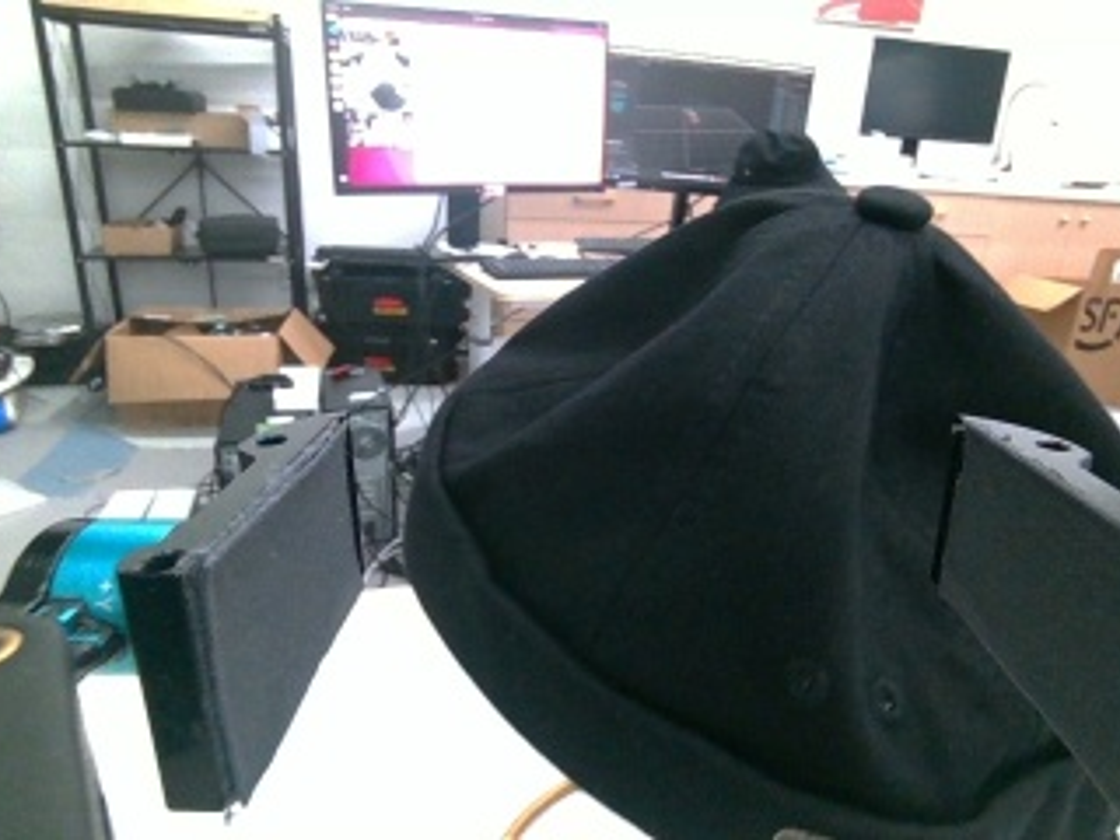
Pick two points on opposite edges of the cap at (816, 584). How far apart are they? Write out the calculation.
Real size ≈ 13.8 cm
Opposite edges: (587, 789), (1066, 363)
Size in the image = √((1066 − 587)² + (789 − 363)²) = 641 px
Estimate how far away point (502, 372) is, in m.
0.206
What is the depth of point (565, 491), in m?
0.156
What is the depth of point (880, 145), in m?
3.059
